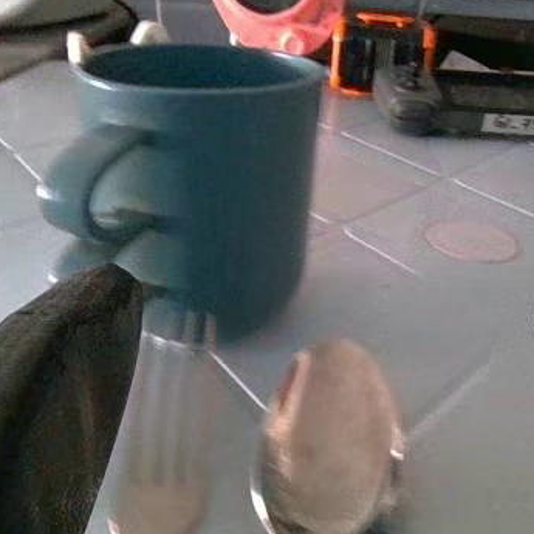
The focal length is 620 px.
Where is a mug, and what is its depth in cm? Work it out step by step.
Location: (186, 175)
Endpoints: (47, 172), (310, 199)
Span in the image = √((310 − 47)² + (199 − 172)²) = 264 px
Real span ≈ 7.9 cm
Depth = focal length × real span / span in the image = 620 × 7.9 / 264 = 18.6 cm
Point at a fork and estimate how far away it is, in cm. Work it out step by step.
Location: (158, 511)
Endpoints: (122, 467), (206, 481)
Span in the image = √((206 − 122)² + (481 − 467)²) = 85 px
Real span ≈ 2.2 cm
Depth = focal length × real span / span in the image = 620 × 2.2 / 85 = 16.0 cm
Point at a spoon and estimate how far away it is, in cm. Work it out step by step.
Location: (330, 451)
Endpoints: (252, 466), (397, 505)
Span in the image = √((397 − 252)² + (505 − 466)²) = 150 px
Real span ≈ 3.8 cm
Depth = focal length × real span / span in the image = 620 × 3.8 / 150 = 15.7 cm
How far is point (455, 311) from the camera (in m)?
0.240
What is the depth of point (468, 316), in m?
0.237
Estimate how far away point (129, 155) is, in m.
0.176
